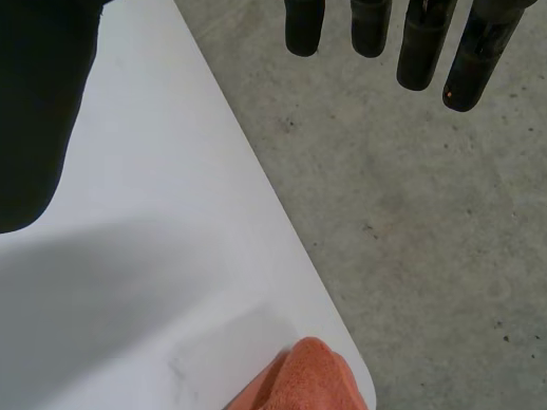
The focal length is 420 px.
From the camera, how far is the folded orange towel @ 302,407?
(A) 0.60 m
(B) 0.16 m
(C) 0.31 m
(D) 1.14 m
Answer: C
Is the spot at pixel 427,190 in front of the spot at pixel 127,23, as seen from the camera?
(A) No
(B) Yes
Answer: A
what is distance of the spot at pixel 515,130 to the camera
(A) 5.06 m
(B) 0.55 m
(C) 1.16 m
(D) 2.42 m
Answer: B
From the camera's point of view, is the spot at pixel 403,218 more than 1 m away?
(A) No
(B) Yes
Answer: A
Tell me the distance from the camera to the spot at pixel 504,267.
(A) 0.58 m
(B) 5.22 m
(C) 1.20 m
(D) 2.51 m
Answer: A
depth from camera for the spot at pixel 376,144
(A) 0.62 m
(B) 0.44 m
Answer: A
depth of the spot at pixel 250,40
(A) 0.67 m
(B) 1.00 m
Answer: A
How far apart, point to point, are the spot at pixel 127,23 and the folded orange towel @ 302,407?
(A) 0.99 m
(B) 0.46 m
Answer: B
